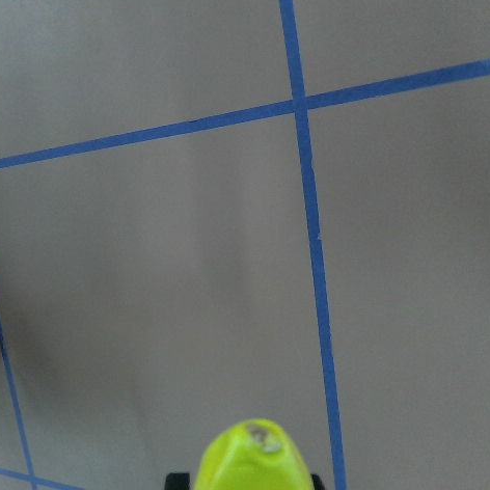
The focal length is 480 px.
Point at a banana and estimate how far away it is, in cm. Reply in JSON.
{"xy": [253, 456], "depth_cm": 11.4}
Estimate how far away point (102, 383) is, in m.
0.526
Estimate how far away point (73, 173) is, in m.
0.484
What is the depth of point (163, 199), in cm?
44.0
